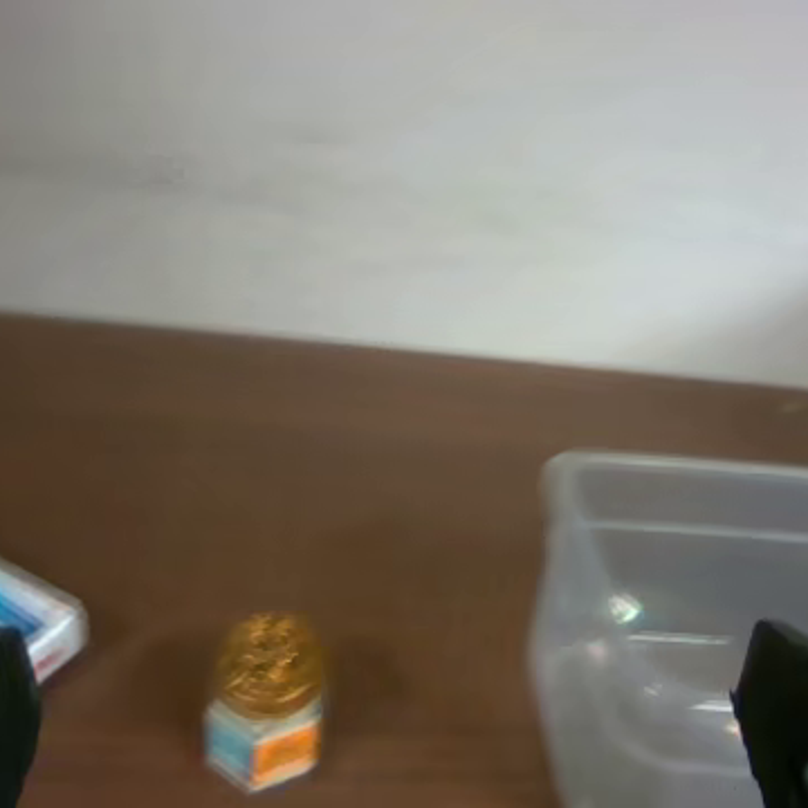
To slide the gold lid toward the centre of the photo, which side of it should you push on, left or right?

Left.

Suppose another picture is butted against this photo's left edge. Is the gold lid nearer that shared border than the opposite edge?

Yes.

